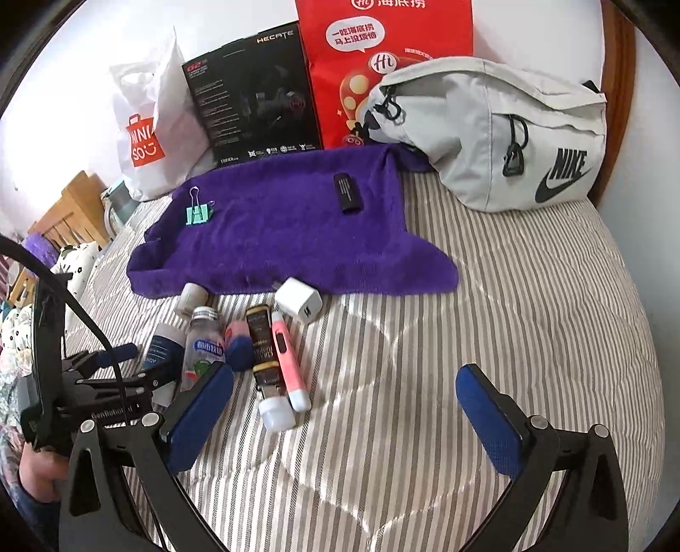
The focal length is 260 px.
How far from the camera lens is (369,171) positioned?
0.318 meters

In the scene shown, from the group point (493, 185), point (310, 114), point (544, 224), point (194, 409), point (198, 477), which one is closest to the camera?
point (194, 409)

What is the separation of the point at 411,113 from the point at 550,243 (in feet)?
0.715

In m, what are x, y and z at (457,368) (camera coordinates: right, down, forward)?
(0.085, 0.061, 0.181)

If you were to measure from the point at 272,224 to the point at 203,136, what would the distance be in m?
0.278

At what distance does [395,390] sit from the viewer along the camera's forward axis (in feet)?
0.588

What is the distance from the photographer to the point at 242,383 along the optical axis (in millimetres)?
195

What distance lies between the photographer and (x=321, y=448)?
0.524 ft

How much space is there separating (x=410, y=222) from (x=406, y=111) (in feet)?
0.419

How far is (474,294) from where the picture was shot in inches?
8.46

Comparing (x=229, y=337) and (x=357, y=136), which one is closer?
(x=229, y=337)

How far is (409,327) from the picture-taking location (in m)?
0.206

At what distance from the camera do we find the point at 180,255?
0.295 meters

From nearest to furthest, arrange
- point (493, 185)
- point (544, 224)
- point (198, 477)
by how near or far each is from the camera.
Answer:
point (198, 477) → point (493, 185) → point (544, 224)

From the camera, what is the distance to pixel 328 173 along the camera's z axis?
13.29 inches

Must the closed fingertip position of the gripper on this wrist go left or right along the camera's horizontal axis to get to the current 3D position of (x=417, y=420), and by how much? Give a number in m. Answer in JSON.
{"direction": "right", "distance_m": 0.050}

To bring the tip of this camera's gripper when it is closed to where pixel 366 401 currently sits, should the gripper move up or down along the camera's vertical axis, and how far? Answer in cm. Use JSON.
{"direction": "down", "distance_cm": 4.5}

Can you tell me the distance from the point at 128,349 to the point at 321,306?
0.227 meters

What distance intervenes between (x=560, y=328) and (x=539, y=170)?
17.0cm

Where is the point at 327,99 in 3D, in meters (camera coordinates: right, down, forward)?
(-0.025, -0.268, 0.300)

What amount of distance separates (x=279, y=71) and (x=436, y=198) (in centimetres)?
29.2

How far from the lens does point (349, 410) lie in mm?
175

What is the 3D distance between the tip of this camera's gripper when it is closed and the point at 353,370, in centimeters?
6.8

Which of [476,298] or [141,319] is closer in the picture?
[476,298]

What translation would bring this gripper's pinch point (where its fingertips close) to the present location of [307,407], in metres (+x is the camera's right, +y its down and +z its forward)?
(-0.027, 0.047, 0.041)

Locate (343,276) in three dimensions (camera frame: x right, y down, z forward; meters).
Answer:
(-0.001, -0.011, 0.215)

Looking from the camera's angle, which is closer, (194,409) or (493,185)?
(194,409)
